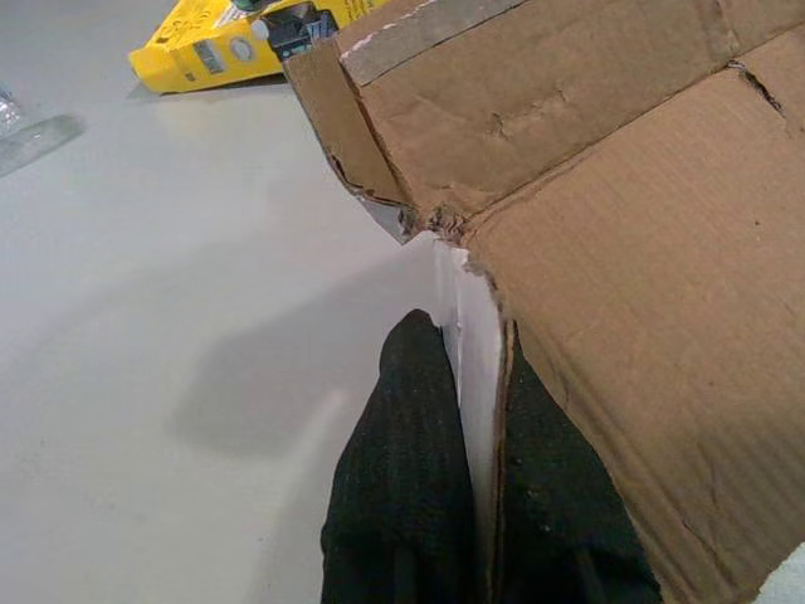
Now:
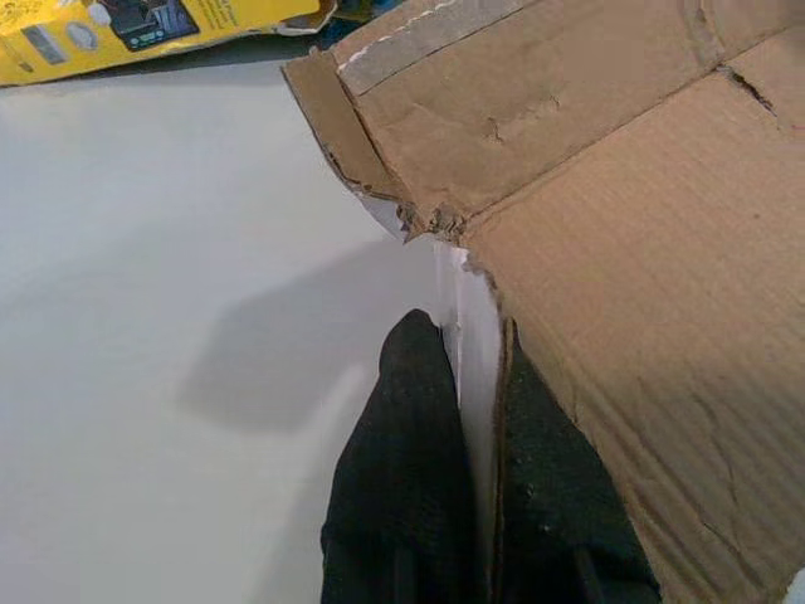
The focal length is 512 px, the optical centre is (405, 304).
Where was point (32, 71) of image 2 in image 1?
[194, 80]
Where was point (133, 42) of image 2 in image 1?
[285, 54]
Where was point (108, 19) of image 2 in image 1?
[267, 34]
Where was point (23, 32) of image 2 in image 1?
[193, 45]
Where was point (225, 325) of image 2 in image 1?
[386, 317]
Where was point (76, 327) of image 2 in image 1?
[248, 309]
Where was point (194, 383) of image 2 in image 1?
[360, 367]
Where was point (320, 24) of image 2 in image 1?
hidden
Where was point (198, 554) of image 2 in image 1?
hidden
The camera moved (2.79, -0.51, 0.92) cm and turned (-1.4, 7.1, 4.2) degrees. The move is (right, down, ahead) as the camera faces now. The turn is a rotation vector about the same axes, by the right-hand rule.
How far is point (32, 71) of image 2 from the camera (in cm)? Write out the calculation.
In image 1: (194, 80)
Lens distortion: small
With the camera's turn undone = (194, 80) rotated by (1.4, -7.1, -4.2) degrees = (94, 70)
Disparity in x = 94 − 32 = 62 px
Pixels from centre = 94 − 405 = -311 px
Depth = (focal length × move right − pixels from centre × move ahead) ÷ disparity = (512 × 2.79 − (-311) × 0.92) ÷ 62 = (1428.48 − (-286.12)) ÷ 62 = 1714.6 ÷ 62 = 27.7 cm
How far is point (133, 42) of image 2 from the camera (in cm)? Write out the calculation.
In image 1: (285, 54)
Lens distortion: small
With the camera's turn undone = (285, 54) rotated by (1.4, -7.1, -4.2) degrees = (194, 40)
Disparity in x = 194 − 133 = 61 px
Pixels from centre = 194 − 405 = -211 px
Depth = (focal length × move right − pixels from centre × move ahead) ÷ disparity = (512 × 2.79 − (-211) × 0.92) ÷ 61 = (1428.48 − (-194.12)) ÷ 61 = 1622.6 ÷ 61 = 26.6 cm
